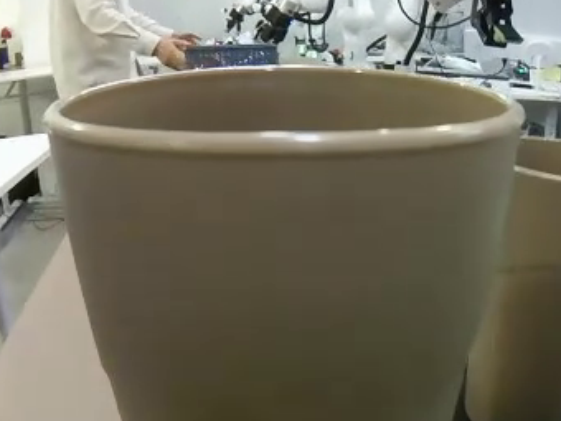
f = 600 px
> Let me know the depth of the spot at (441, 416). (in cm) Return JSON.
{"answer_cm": 9.2}
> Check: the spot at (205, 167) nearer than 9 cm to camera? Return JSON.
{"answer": true}
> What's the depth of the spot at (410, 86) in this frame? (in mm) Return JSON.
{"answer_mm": 117}
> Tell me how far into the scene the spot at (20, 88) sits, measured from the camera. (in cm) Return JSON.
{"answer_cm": 307.4}
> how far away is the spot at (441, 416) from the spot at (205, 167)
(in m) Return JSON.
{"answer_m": 0.059}
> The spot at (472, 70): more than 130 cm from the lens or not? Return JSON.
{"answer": true}
